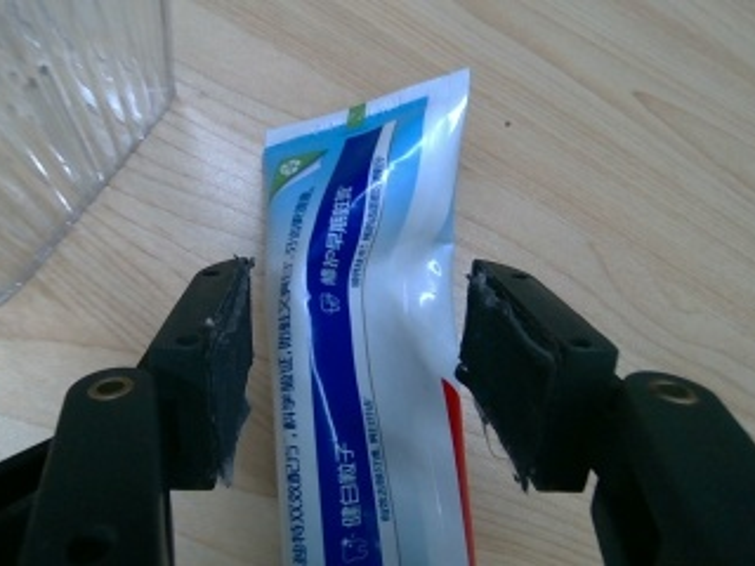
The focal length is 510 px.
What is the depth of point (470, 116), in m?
0.16
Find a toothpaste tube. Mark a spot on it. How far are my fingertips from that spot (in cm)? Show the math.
Where the fingertips would meet: at (358, 312), depth ≈ 11.2 cm
Toothpaste tube: at (357, 163), depth ≈ 12.1 cm
Ahead = object depth − fingertip depth = 12.1 − 11.2 = 0.9 cm
Right of the fingertips ≈ 0.1 cm
Down from the fingertips ≈ -3.4 cm
Straight-line distance = √(ahead² + right² + down²) = √(0.9² + 0.1² + (-3.4)²) = 3.5 cm
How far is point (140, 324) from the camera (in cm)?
13.0
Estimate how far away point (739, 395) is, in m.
0.15
